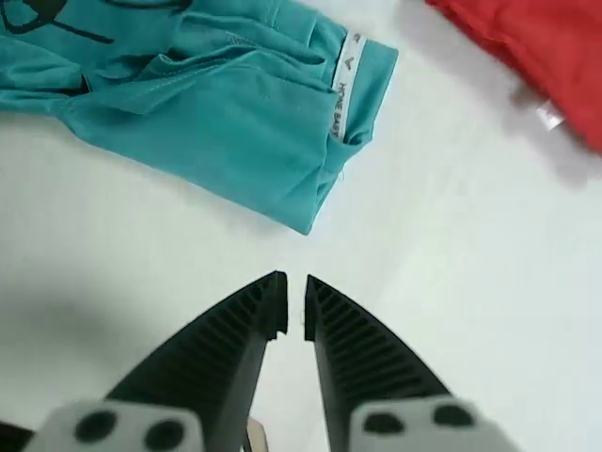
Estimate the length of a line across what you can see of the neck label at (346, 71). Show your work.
True span ≈ 5.5 cm
Opposite edges: (333, 135), (355, 33)
Span in the image = √((355 − 333)² + (135 − 33)²) = 104 px
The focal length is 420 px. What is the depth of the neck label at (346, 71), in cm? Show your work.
Depth = focal length × true span / span in the image = 420 × 5.5 / 104 = 22.2 cm
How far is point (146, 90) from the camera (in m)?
0.214
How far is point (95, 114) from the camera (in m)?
0.221
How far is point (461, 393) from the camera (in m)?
0.278
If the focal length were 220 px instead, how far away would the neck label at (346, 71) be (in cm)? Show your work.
Depth = focal length × true span / span in the image = 220 × 5.5 / 104 = 11.6 cm
